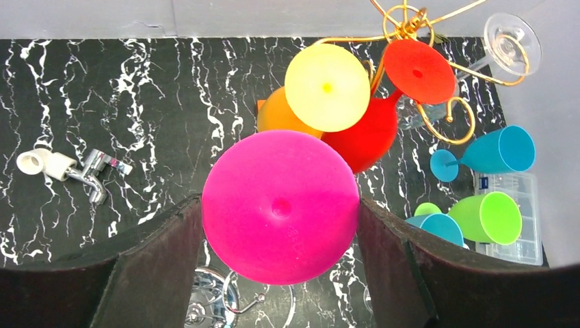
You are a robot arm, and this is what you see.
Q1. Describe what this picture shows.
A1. A gripper's dark fingers are at the bottom of a view of a black marbled surface with a large pink round object, colourful stemmed cups, a gold wire rack and a chrome and white fitting.

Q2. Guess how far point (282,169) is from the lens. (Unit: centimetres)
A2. 13.2 cm

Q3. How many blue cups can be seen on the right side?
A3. Two blue cups

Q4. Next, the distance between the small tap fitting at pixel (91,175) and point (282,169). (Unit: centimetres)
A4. 45.7 cm

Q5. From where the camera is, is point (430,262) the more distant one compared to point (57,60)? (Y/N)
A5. N

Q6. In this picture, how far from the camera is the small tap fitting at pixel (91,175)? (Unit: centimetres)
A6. 46.9 cm

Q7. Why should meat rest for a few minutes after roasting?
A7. Resting helps the meat keep more of its juices when it is cut.

